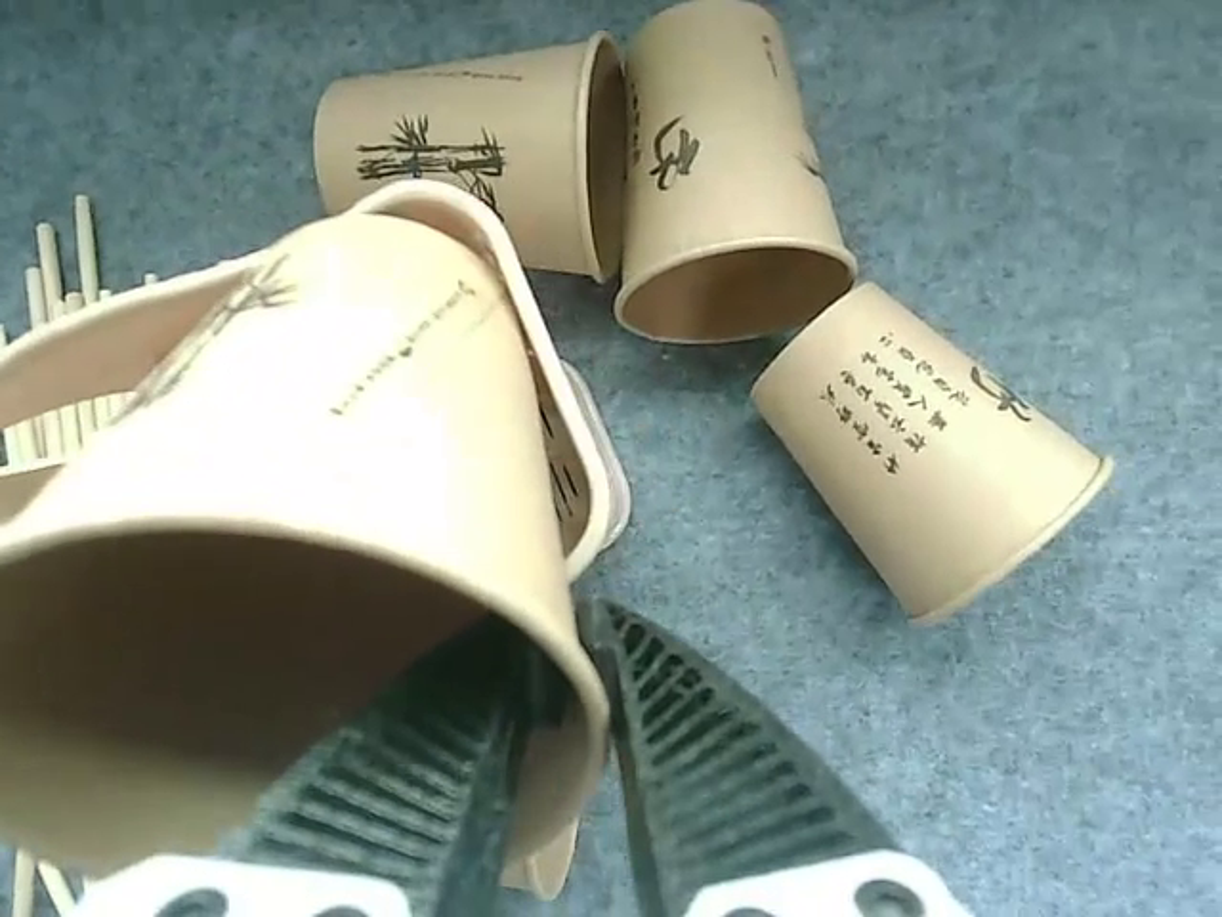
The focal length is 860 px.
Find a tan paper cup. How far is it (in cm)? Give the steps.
Position in the image: (936, 463)
Edge pixels: (828, 312), (1026, 557)
Apparent size = √((1026 − 828)² + (557 − 312)²) = 315 px
Real size ≈ 8.8 cm
Distance = focal length × real size / apparent size = 860 × 8.8 / 315 = 24.0 cm
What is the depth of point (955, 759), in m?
0.287
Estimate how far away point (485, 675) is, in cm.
10.8
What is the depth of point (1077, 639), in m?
0.291
